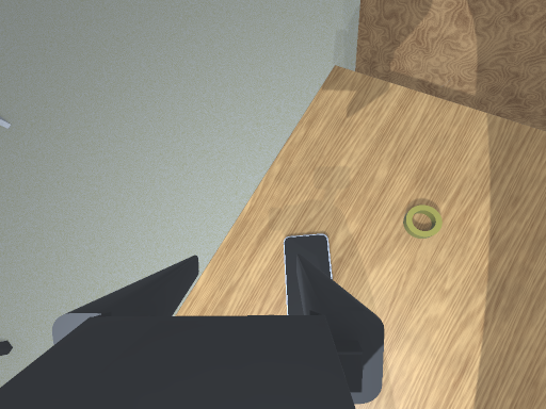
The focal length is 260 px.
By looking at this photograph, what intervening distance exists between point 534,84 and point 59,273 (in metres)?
2.32

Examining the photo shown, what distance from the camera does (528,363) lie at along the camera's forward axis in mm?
337

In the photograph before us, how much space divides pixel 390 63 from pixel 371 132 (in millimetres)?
251

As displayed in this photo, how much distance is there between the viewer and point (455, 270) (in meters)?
0.38

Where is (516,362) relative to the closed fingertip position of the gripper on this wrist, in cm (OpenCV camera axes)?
(32.9, 16.7, 17.6)

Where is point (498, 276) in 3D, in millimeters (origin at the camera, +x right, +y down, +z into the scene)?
(316, 101, 370)

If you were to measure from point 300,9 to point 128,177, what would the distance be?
65.56 inches

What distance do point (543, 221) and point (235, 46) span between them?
202.1 cm

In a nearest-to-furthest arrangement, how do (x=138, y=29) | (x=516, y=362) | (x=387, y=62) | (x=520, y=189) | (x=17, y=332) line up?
(x=516, y=362) → (x=520, y=189) → (x=387, y=62) → (x=17, y=332) → (x=138, y=29)

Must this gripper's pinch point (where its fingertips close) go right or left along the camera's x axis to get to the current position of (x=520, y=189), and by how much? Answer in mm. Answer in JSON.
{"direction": "right", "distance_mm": 384}

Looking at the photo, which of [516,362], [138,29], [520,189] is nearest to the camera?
[516,362]

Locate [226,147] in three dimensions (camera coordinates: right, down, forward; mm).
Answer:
(-294, -361, 1674)

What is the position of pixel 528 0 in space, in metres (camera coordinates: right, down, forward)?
(0.366, -0.293, 0.379)

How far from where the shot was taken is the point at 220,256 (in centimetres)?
47.5

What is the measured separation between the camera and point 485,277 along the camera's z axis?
14.69 inches

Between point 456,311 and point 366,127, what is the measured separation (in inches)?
12.66

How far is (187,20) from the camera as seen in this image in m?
2.09

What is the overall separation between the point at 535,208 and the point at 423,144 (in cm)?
17.7

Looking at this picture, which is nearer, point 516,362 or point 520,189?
point 516,362

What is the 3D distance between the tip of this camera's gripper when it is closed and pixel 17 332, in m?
2.31

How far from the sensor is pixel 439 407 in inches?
13.62

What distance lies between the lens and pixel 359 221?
43.5 centimetres

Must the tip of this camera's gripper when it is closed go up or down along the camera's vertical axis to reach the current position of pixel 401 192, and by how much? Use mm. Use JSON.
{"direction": "up", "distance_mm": 57}

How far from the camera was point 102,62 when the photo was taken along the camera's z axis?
219.6 centimetres

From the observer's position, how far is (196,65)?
6.342 feet

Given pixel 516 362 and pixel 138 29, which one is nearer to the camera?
pixel 516 362
